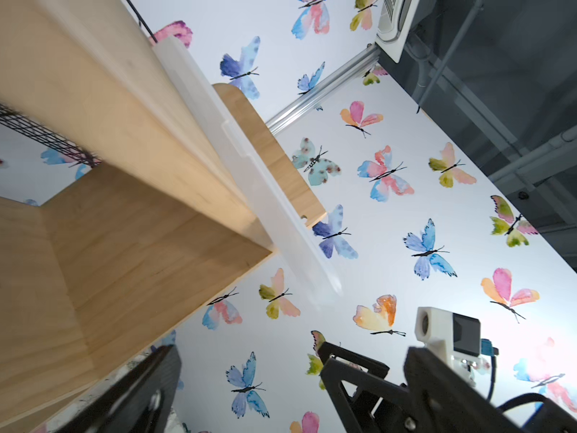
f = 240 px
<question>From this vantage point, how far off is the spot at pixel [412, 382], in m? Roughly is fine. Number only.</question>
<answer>0.09</answer>
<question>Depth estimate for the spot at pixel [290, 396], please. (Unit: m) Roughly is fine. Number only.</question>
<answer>0.59</answer>
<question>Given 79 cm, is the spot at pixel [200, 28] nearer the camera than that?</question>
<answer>Yep.</answer>
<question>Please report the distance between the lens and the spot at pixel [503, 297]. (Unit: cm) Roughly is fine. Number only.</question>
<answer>56</answer>
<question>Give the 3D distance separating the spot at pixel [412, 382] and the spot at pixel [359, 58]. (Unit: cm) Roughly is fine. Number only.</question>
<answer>81</answer>
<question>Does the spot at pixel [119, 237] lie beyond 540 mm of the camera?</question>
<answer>Nope.</answer>
